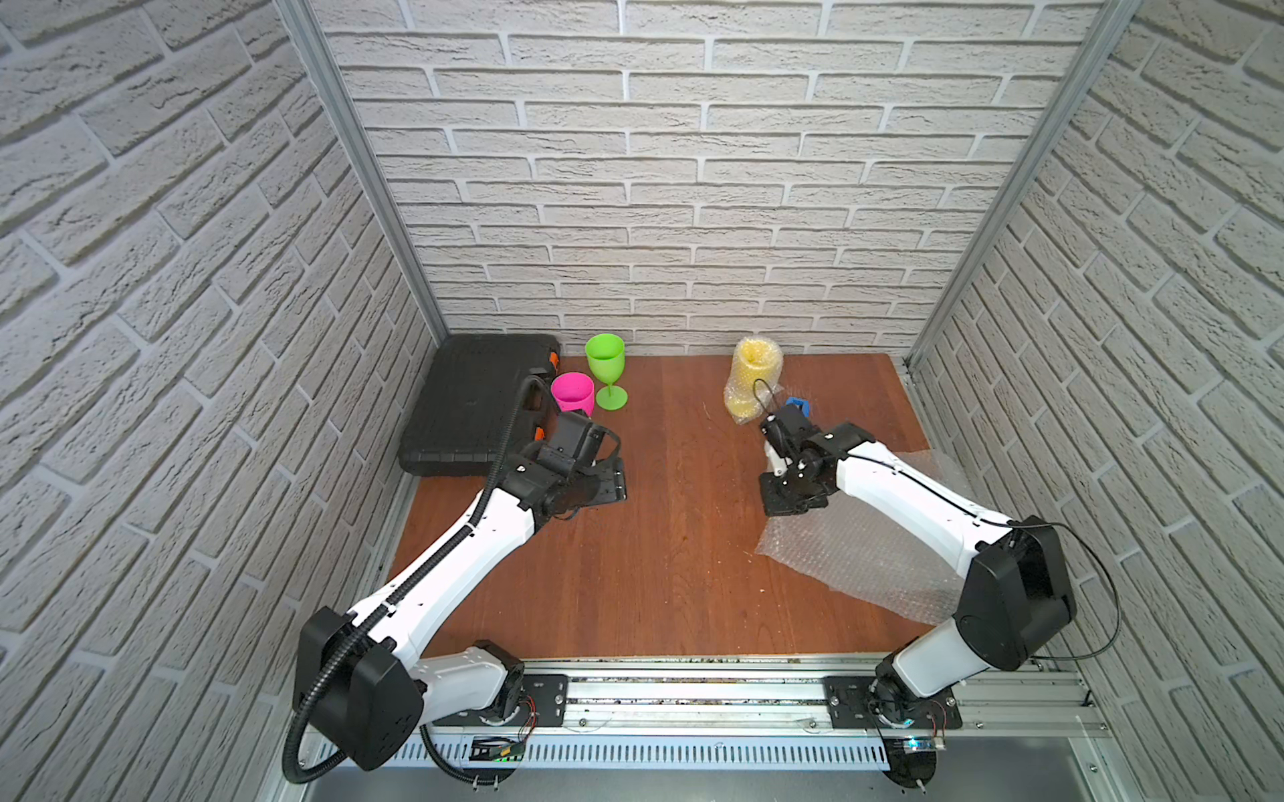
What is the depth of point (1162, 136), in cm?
64.6
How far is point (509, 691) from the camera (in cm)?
65.6
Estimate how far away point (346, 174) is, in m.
0.85
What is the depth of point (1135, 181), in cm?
68.4
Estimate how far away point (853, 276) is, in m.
1.09
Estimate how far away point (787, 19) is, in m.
0.72
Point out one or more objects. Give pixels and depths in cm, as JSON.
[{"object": "black plastic tool case", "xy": [481, 406], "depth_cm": 103.9}, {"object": "green plastic wine glass", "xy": [606, 353], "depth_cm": 104.3}]
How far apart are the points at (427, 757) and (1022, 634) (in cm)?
78.4
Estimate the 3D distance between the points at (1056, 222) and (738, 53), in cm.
60.9
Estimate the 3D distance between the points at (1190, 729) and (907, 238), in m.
0.88
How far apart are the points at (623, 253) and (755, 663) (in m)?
0.83
